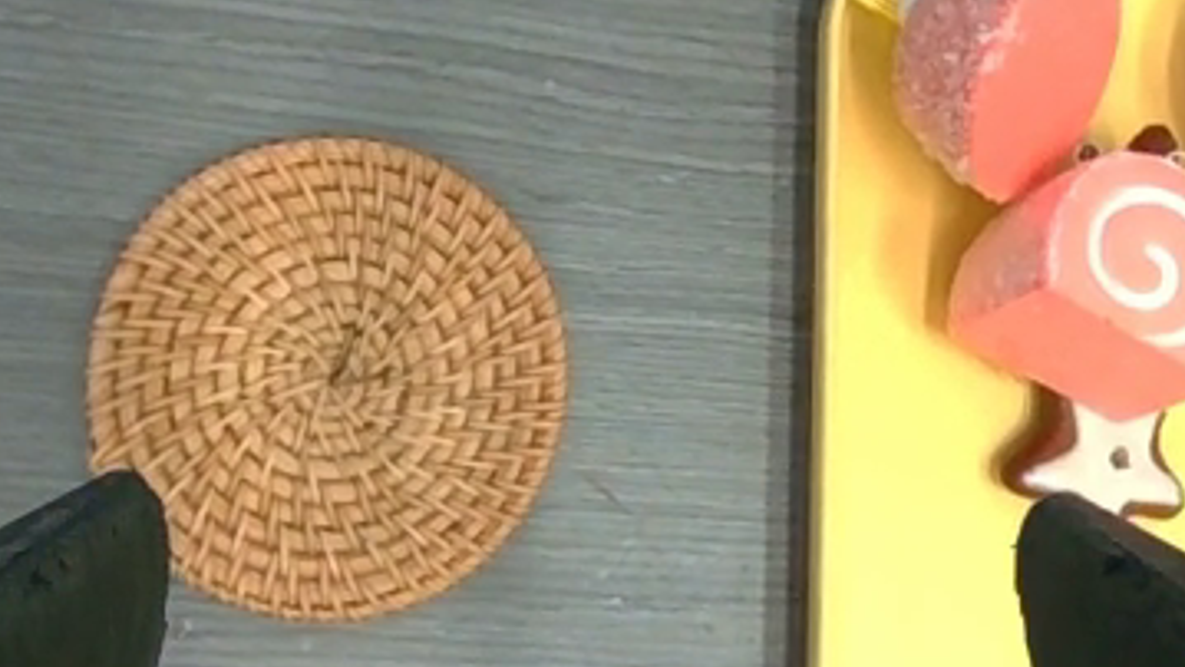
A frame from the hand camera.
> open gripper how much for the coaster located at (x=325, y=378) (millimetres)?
97 mm
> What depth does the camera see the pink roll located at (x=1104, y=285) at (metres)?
0.296 m
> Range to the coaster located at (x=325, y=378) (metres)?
0.288 m
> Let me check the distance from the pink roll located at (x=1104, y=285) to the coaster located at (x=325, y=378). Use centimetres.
16.1 cm
